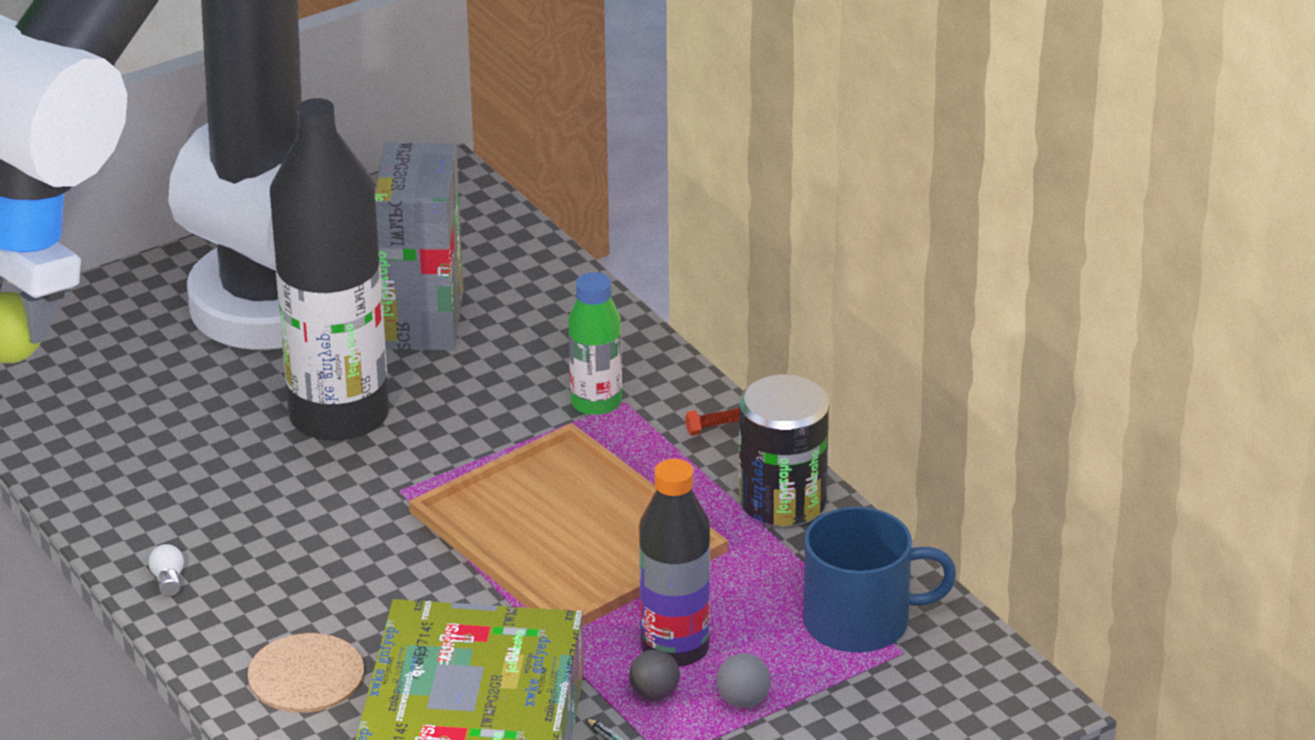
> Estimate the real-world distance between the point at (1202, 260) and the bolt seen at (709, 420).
0.5 metres
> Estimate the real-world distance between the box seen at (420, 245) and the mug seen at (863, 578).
0.6 metres
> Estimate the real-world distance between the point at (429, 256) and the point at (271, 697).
0.5 metres
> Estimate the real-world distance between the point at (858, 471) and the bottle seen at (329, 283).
0.7 metres
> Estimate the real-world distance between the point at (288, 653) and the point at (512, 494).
0.3 metres
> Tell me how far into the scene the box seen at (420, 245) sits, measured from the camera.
3.1 metres
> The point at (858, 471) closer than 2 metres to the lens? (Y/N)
N
